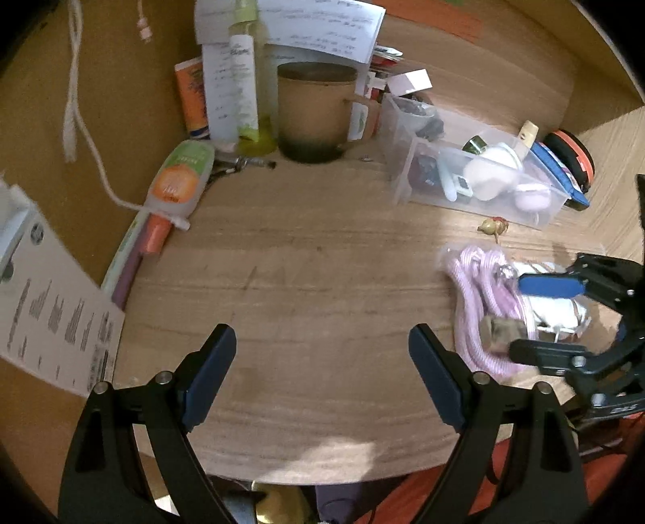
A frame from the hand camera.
Can you measure the spot at (365, 189) to the spot at (314, 453) in centimeters? A rough figure will do. 24
Can you measure the spot at (439, 83) to the spot at (376, 416) in centimeters? A rough figure will do. 50
Can you measure the spot at (281, 208) to the spot at (413, 375) in centimeters? A rough figure will do. 18
